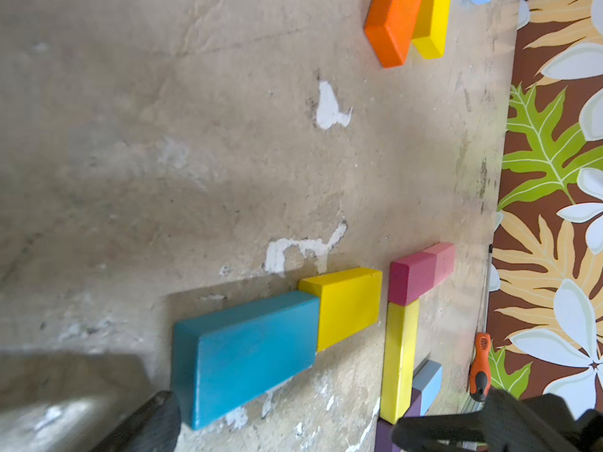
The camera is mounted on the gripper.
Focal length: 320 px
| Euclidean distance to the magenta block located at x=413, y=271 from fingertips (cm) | 15.0 |
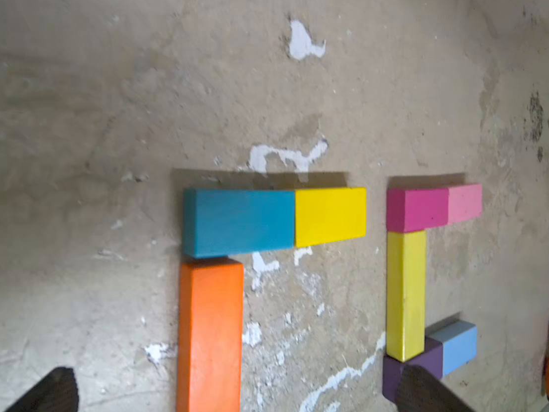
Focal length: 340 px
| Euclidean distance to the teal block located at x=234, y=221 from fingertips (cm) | 7.8 |
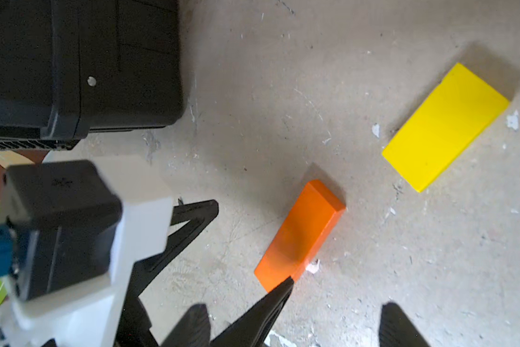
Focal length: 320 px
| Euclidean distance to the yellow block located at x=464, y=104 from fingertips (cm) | 12.7 |
